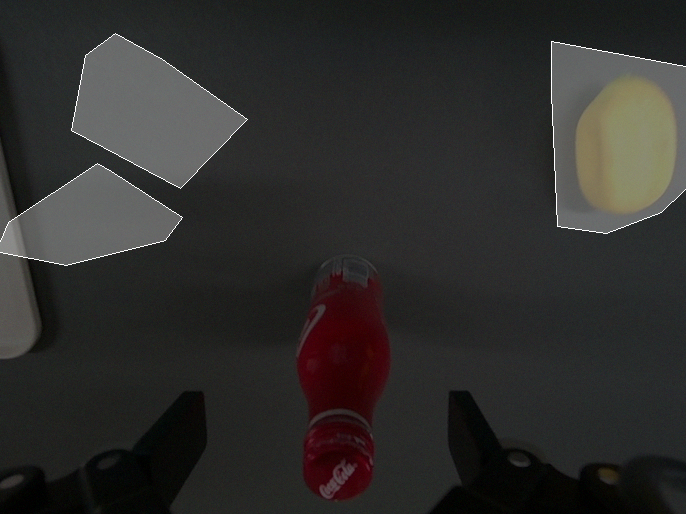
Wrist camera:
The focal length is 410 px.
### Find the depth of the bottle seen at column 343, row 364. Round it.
19cm

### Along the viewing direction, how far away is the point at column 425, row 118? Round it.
29cm

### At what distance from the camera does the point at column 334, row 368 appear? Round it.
19cm

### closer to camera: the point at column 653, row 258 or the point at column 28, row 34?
the point at column 28, row 34

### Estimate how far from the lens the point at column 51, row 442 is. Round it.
37cm

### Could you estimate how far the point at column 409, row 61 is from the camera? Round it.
28cm

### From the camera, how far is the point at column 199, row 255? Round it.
32cm

